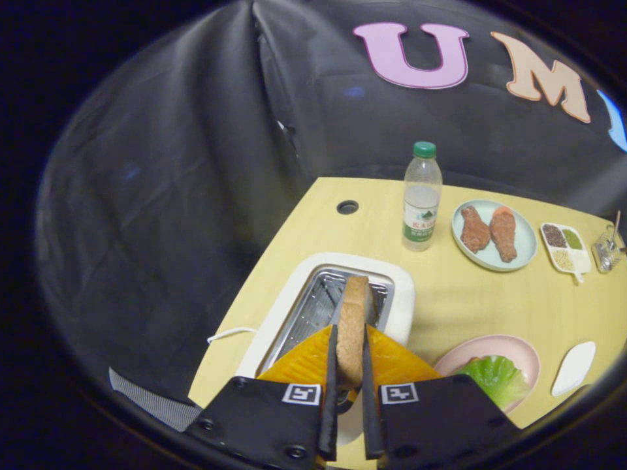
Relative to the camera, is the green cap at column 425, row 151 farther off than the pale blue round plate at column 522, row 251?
Nope.
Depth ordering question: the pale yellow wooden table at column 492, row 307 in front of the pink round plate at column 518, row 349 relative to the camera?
Nope.
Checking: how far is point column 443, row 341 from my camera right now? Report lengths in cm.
25.2 centimetres.
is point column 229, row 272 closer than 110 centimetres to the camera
Yep.
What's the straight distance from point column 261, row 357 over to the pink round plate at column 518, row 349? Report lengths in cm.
36.3 centimetres.
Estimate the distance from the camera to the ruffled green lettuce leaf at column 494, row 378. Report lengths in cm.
14.7 centimetres.
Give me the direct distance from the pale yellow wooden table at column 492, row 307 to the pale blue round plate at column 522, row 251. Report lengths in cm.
17.0 centimetres.
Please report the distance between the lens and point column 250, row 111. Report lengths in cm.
55.6 centimetres.
